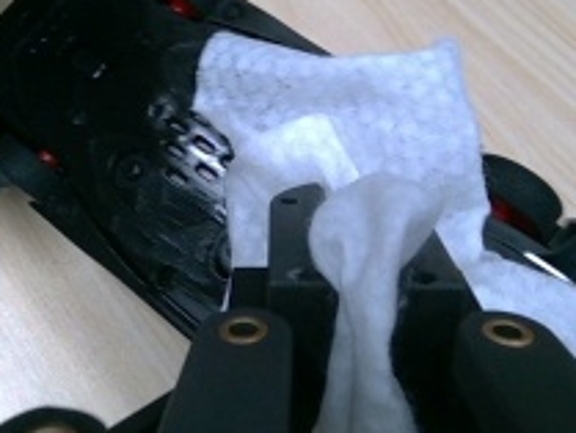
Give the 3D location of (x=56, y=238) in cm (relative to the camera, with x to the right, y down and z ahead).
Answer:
(-5.8, 0.5, 14.9)

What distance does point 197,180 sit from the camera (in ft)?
0.417

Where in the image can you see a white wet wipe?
[345,122]

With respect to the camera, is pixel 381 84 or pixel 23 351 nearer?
pixel 381 84

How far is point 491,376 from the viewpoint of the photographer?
0.201 ft

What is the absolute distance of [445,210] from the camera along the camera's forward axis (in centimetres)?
8.7

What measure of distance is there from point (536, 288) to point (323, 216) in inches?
1.24

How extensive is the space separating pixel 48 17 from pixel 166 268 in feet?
0.229

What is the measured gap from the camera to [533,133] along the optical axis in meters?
0.185

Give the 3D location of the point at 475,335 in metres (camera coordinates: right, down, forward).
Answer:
(0.021, 0.013, 0.068)

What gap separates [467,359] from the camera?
6.5 cm

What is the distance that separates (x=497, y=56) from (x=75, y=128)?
0.139 meters

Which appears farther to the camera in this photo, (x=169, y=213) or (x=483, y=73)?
(x=483, y=73)

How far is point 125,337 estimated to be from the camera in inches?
5.54

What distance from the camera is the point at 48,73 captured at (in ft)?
0.446

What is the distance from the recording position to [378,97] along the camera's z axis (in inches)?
3.42

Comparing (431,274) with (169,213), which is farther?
(169,213)

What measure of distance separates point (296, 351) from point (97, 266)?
0.086 metres
